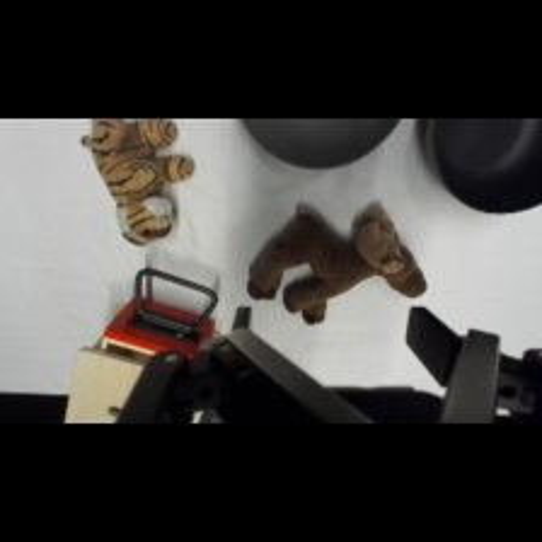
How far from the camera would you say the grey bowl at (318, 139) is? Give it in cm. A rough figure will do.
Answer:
33 centimeters
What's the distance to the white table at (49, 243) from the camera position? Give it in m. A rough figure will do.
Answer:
0.38 meters
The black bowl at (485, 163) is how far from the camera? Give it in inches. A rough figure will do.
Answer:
14 inches
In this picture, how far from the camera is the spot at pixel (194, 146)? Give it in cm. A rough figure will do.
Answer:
34 centimeters
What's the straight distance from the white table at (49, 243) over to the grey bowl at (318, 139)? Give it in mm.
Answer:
365 millimeters
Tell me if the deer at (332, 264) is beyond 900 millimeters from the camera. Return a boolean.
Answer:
False
